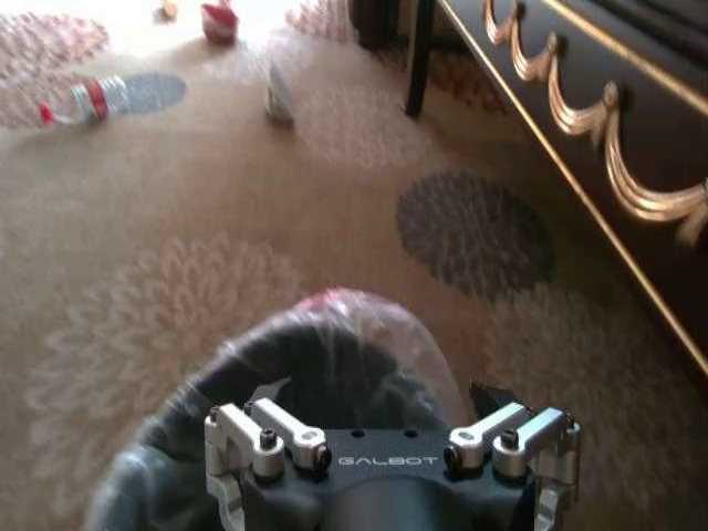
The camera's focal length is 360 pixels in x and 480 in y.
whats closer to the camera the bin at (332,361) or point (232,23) Going with the bin at (332,361).
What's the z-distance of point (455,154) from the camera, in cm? It's about 100.3 centimeters away.
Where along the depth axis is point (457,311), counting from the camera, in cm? Looks like 66.2 centimeters.
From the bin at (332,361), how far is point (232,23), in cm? Approximately 147.7 centimeters.
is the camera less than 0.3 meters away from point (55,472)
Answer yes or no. no
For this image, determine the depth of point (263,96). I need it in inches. 44.9 inches.
